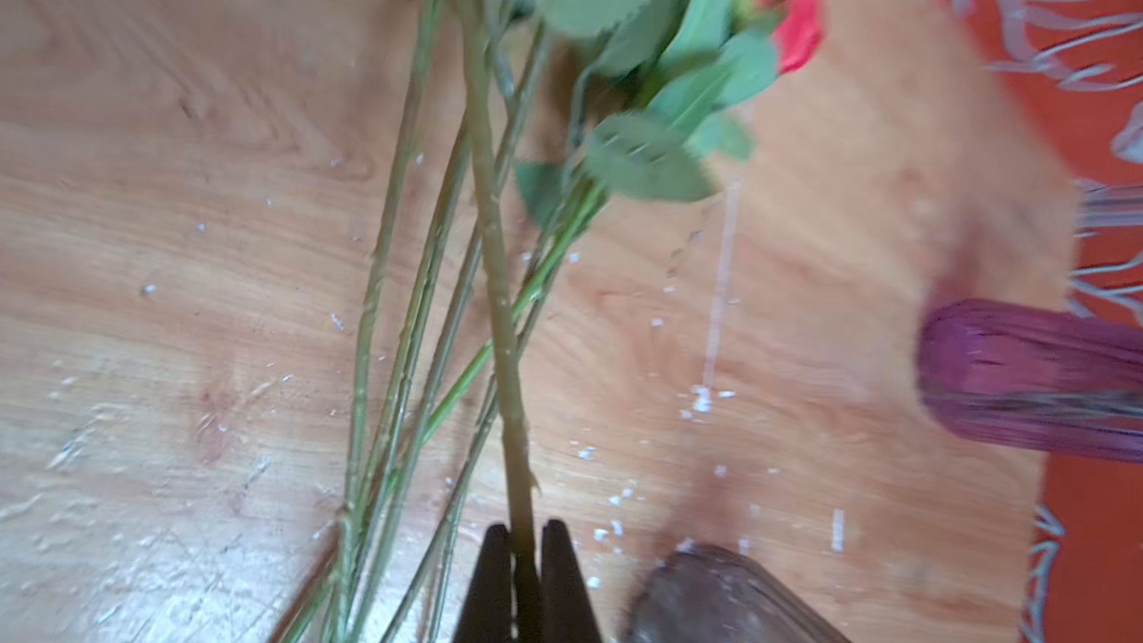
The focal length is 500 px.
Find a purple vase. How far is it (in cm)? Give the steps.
Location: (1029, 377)
Opposite edges: (1065, 452), (1085, 319)
Size in pixels = √((1085 − 1065)² + (452 − 319)²) = 134 px
Real size ≈ 8.9 cm
Depth = focal length × real size ÷ size in pixels = 500 × 8.9 ÷ 134 = 33.2 cm
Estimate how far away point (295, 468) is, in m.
0.190
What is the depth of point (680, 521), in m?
0.287
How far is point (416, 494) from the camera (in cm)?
21.2
